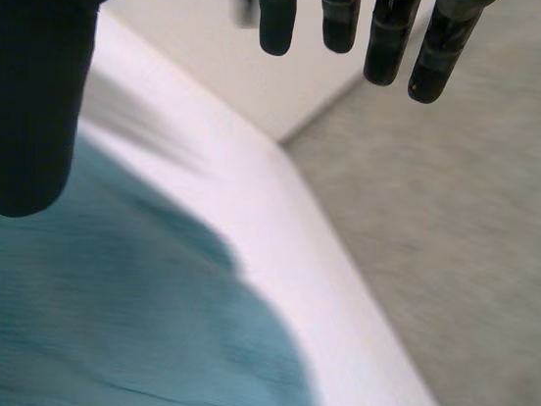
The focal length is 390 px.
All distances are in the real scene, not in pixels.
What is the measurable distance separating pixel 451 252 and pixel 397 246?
84mm

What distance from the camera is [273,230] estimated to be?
0.485 meters

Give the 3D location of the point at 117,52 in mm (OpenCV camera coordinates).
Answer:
(-184, -180, 450)

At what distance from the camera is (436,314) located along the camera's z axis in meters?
0.584

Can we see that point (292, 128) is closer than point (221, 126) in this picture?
No

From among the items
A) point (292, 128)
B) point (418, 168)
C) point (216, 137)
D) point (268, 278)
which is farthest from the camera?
point (292, 128)

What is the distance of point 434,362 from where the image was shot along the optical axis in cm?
56.6

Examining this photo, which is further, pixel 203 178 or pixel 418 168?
pixel 418 168

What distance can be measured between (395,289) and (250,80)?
1.444 feet

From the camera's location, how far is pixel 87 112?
317mm

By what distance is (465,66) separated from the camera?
0.683 meters

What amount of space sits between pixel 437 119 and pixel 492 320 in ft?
1.116

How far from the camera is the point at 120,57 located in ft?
1.473

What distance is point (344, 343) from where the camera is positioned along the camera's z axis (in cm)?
43.4

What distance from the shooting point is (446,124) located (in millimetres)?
669

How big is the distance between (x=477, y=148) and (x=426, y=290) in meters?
0.243

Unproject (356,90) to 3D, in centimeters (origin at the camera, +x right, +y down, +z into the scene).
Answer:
(18.0, -23.6, 80.4)

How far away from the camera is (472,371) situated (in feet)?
1.762

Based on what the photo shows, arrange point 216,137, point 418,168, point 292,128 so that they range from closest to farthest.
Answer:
point 216,137 → point 418,168 → point 292,128

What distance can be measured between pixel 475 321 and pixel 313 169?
0.399 meters

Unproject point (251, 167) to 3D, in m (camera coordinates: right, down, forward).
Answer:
(-0.029, -0.054, 0.579)

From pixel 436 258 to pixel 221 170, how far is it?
36.8cm

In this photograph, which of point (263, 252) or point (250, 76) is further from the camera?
point (250, 76)
